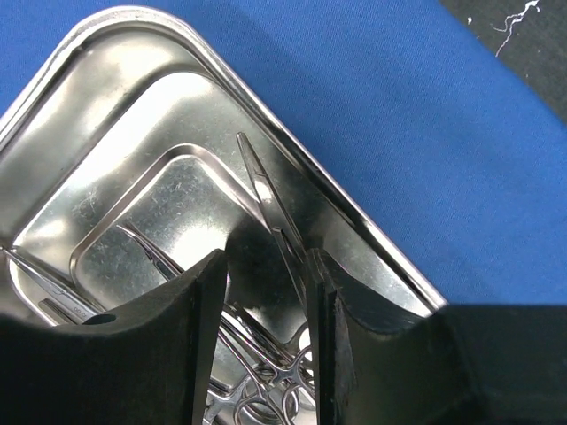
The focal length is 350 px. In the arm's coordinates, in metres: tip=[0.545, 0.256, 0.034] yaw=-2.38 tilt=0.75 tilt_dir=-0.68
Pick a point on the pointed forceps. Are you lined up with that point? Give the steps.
Pointed forceps: at (266, 199)
Spot straight below the gripper: (268, 249)
Error right in the image ≈ -0.001 m
Error up in the image ≈ 0.023 m
Image right, in the arm's axes = (cos(yaw), sin(yaw)) = (cos(-2.38), sin(-2.38)) = (-0.724, -0.690)
Image up, in the arm's axes = (-sin(yaw), cos(yaw)) = (0.690, -0.724)
Move = error right × image right + error up × image up = -0.001 × (-0.724, -0.690) + 0.023 × (0.690, -0.724) = (0.017, -0.016) m
Goal = tip + move = (0.545, 0.256) + (0.017, -0.016) = (0.562, 0.240) m
Length of the move = √(0.017² + (-0.016)²) = 0.023 m
Lined up (within 0.02 m)? 0.023 ≥ 0.02, so no
